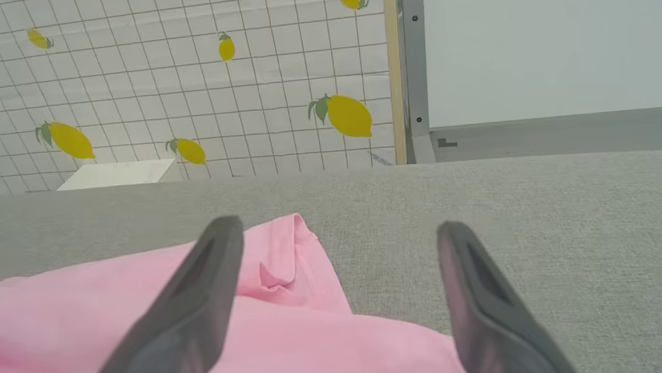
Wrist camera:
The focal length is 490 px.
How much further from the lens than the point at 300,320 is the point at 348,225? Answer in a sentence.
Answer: The point at 348,225 sits 113 millimetres further back.
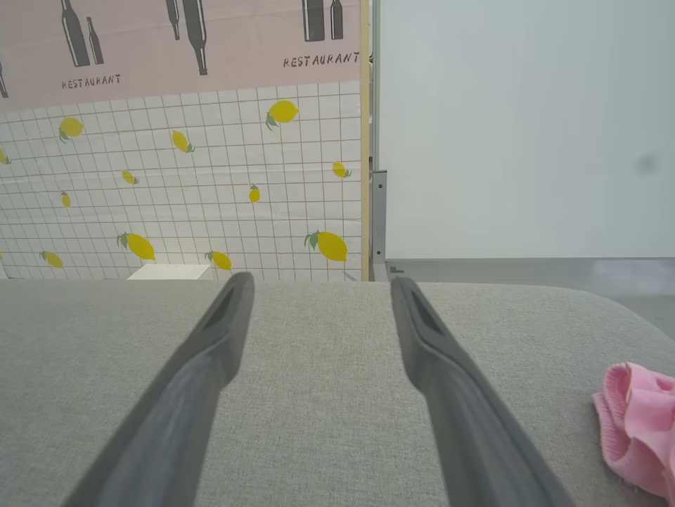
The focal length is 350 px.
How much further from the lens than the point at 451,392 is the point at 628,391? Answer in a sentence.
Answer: The point at 628,391 sits 162 millimetres further back.
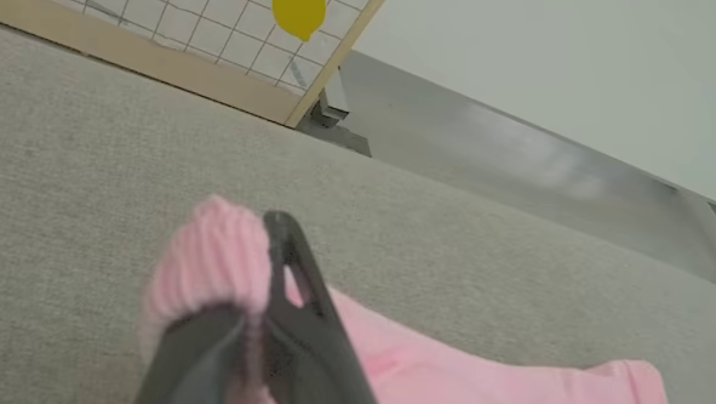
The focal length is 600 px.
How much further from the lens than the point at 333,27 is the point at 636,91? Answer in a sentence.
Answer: The point at 636,91 sits 410 millimetres further back.
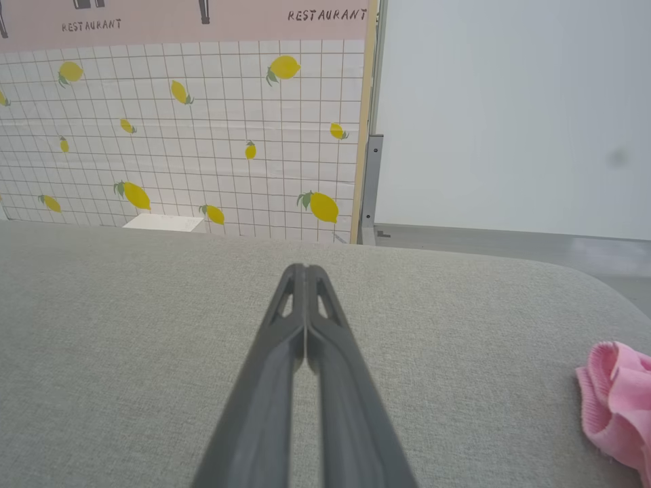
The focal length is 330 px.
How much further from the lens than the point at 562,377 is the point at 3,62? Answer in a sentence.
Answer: The point at 3,62 sits 539 millimetres further back.
